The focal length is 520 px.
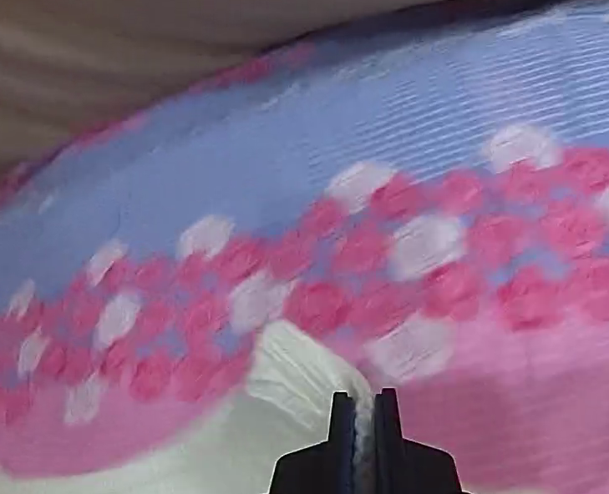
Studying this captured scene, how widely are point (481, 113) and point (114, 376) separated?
0.843 ft

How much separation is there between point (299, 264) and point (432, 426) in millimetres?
114

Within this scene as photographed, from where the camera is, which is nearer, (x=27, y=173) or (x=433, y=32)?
(x=433, y=32)

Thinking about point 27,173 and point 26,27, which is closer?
point 26,27

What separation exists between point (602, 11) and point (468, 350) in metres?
0.27

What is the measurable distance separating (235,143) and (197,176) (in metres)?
0.04

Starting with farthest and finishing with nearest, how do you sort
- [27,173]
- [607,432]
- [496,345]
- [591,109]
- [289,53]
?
[27,173] → [289,53] → [591,109] → [496,345] → [607,432]

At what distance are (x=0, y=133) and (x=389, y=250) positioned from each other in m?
0.53

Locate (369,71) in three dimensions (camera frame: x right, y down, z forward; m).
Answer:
(0.046, -0.130, 0.363)

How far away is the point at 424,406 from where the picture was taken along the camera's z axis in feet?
0.62

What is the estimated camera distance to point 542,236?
214mm

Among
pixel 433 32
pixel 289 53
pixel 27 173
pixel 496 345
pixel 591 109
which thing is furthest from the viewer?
pixel 27 173

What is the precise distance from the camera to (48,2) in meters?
0.38

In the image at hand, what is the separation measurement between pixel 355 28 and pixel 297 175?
194 millimetres

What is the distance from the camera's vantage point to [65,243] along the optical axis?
0.39 metres

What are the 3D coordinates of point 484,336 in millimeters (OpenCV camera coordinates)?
(73, 36, 197)

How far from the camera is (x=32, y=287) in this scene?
1.237ft

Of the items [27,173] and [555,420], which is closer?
[555,420]

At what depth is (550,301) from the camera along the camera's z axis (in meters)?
0.19

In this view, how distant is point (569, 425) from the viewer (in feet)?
0.52

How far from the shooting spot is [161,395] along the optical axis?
0.822 ft

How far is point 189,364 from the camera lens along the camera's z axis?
25.6 cm

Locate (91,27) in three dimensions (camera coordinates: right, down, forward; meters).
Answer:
(-0.198, -0.200, 0.413)
